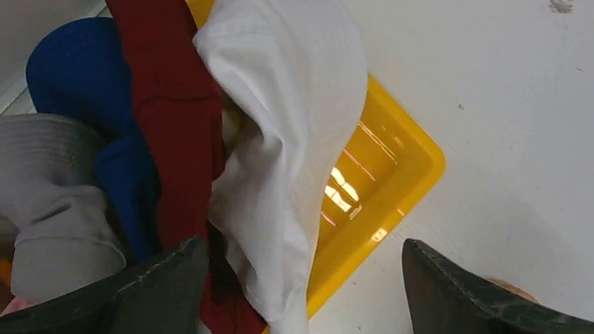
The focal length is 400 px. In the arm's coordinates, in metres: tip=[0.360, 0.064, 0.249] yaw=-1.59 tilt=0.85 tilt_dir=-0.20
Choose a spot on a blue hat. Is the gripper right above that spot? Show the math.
Blue hat: pixel (77, 67)
Where the gripper would land: (284, 227)
Gap right in the picture ≈ -0.122 m
Gap up in the picture ≈ 0.096 m
Picture right, in the arm's axes = (cos(yaw), sin(yaw)) = (cos(-1.59), sin(-1.59)) = (-0.019, -1.000)
Picture up, in the arm's axes = (-sin(yaw), cos(yaw)) = (1.000, -0.019)
Move = gap right * picture right + gap up * picture up = -0.122 * (-0.019, -1.000) + 0.096 * (1.000, -0.019) = (0.098, 0.120) m
Goal = tip + move = (0.360, 0.064) + (0.098, 0.120) = (0.458, 0.184) m
Distance to move = sqrt(0.098^2 + 0.120^2) = 0.155 m
Lined up (within 0.02 m)? 0.155 >= 0.02, so no
